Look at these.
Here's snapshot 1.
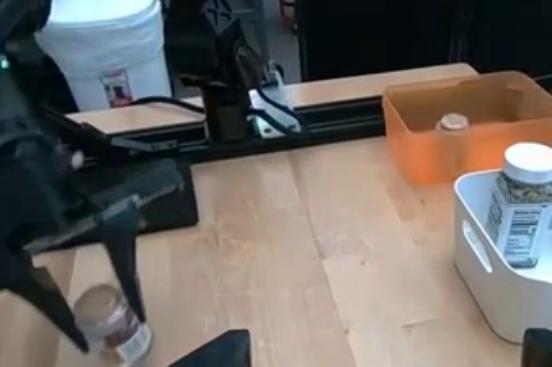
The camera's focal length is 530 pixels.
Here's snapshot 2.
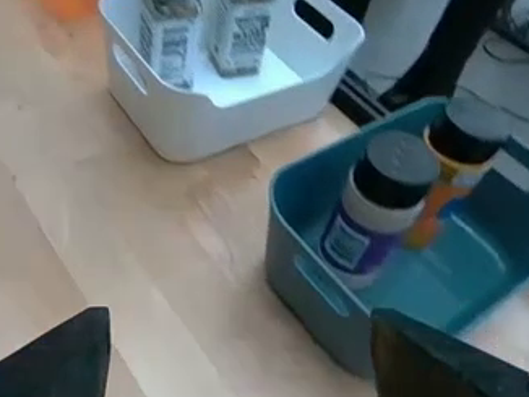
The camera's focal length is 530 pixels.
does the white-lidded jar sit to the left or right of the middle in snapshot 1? right
